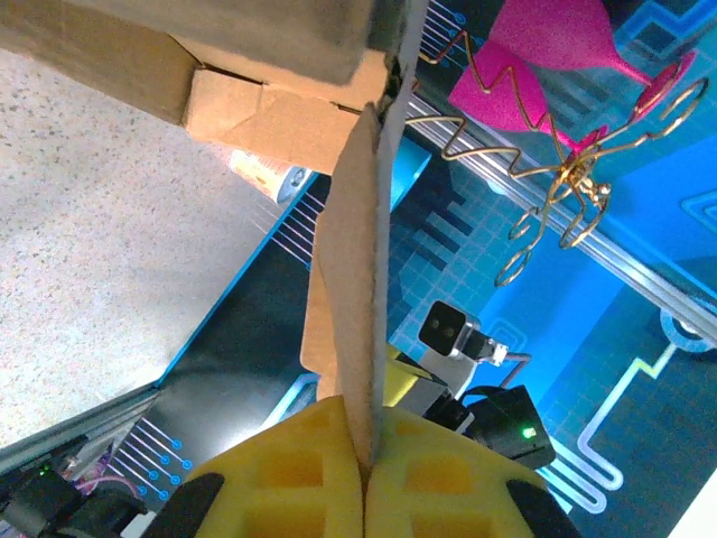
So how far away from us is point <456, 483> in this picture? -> Approximately 2.7 in
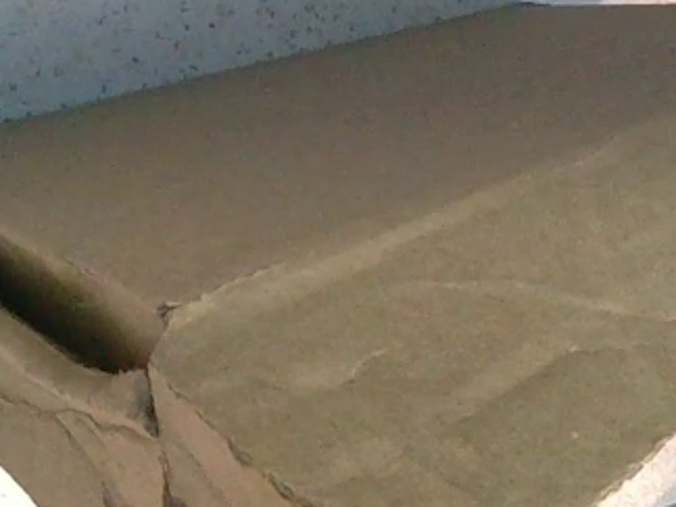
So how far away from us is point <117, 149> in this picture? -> Approximately 7.6 in
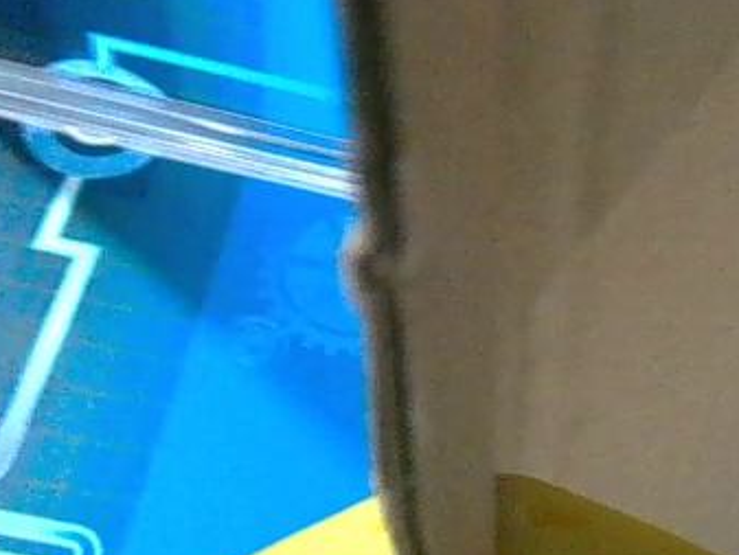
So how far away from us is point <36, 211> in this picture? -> Approximately 30.6 in
